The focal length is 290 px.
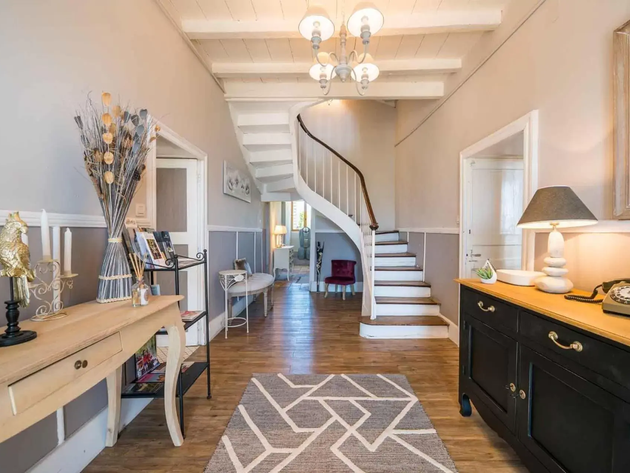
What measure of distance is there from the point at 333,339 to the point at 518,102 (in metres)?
2.91

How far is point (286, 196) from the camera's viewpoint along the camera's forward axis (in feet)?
19.7

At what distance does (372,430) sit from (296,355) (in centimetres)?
126

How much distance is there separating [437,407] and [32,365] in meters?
2.27

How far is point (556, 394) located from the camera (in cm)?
119

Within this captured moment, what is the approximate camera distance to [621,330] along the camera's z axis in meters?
0.94

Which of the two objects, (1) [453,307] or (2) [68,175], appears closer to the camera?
(2) [68,175]

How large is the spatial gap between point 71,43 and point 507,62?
3026mm

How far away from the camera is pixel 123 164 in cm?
147

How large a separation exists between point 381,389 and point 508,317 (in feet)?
4.08

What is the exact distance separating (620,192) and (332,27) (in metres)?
1.88

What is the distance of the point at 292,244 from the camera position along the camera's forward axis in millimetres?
10910

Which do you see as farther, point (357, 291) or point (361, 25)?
point (357, 291)

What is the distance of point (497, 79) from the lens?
2.46 m

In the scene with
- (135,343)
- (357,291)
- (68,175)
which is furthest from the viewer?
(357,291)

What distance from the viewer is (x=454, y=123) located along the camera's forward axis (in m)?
3.24

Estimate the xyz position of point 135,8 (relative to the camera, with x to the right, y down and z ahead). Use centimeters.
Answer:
(-127, -162, 209)

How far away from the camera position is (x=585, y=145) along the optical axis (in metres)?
1.62

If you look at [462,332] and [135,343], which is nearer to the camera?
[135,343]

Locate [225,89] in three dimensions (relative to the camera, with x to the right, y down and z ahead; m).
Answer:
(-1.13, -1.87, 3.70)

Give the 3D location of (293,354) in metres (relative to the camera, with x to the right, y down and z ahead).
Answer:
(-0.22, 1.23, 2.99)

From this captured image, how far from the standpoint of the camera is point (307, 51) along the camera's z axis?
2964 millimetres

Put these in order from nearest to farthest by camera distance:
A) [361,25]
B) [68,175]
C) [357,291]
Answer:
[68,175], [361,25], [357,291]
